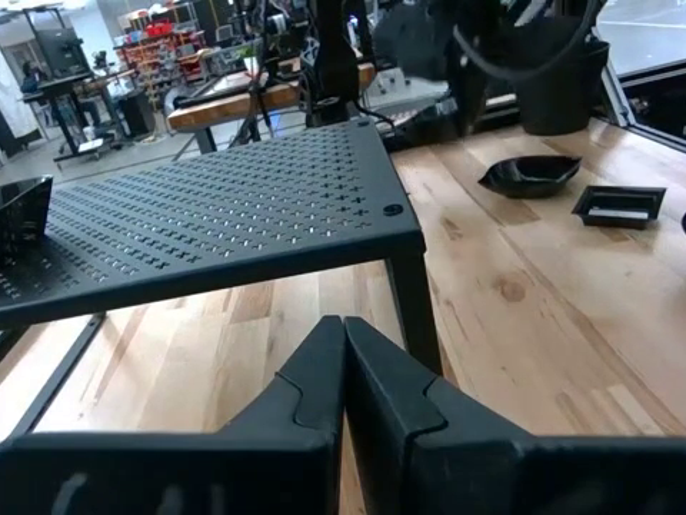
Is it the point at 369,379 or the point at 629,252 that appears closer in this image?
the point at 369,379

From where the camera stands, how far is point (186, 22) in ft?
11.111

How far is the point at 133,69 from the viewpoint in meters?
3.514

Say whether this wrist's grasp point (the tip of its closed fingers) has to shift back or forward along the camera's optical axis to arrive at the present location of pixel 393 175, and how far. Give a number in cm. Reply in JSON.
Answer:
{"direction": "forward", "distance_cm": 14.5}

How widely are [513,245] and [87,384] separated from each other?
0.391 meters

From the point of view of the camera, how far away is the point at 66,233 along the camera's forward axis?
0.283 m

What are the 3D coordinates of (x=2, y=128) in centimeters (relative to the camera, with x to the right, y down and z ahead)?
(-272.7, -103.8, 347.8)

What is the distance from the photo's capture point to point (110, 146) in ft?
12.093

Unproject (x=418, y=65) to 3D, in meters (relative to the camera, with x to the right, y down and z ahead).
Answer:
(0.065, -0.170, 0.415)

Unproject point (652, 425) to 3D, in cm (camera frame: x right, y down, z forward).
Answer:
(15.9, 8.7, 24.9)

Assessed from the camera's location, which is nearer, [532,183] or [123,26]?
[532,183]

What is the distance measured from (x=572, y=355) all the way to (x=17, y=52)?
171.70 inches

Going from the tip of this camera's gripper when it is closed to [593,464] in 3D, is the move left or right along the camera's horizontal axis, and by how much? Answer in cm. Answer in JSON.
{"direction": "right", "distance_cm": 1.8}

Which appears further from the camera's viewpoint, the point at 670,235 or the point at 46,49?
the point at 46,49

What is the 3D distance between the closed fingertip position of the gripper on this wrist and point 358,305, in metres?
0.288

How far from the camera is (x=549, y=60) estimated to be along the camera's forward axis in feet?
1.268

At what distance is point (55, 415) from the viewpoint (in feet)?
1.133

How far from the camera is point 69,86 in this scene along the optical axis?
3.468 m

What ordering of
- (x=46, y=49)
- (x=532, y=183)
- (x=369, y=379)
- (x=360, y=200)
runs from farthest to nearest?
(x=46, y=49) > (x=532, y=183) > (x=360, y=200) > (x=369, y=379)

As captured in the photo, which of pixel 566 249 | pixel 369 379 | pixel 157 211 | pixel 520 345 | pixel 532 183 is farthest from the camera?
pixel 532 183

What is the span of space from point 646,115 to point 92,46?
401.5cm

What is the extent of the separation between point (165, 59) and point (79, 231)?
3.751 m

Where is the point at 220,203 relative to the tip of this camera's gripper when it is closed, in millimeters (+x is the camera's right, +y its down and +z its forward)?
(-74, -52, 162)

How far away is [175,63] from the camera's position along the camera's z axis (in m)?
3.476

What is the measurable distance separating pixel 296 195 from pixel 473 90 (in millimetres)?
298

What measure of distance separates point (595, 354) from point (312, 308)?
0.214 m

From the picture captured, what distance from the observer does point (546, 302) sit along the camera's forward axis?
351mm
